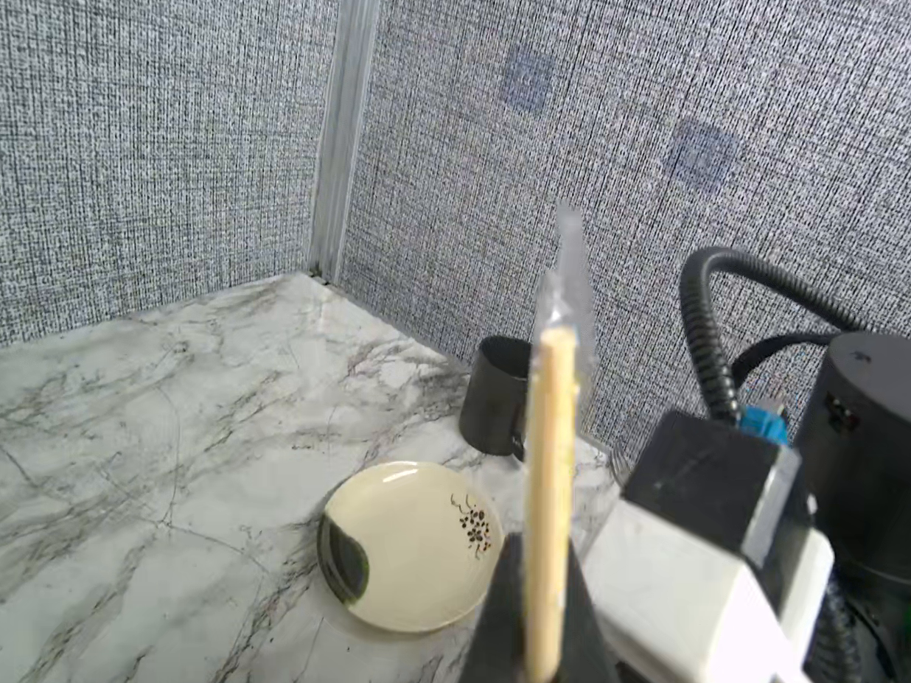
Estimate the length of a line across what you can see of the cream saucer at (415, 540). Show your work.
Real span ≈ 13.7 cm
Edges: (378, 629), (434, 462)
Span in the image = √((434 - 378)² + (629 - 462)²) = 176 px
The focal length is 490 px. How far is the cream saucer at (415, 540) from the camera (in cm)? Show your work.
Depth = focal length × real span / span in the image = 490 × 13.7 / 176 = 38.1 cm
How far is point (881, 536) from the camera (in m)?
0.147
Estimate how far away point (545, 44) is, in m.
0.598
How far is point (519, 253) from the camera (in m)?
0.669
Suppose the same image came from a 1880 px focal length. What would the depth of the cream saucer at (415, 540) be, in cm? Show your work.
Depth = focal length × real span / span in the image = 1880 × 13.7 / 176 = 146.3 cm
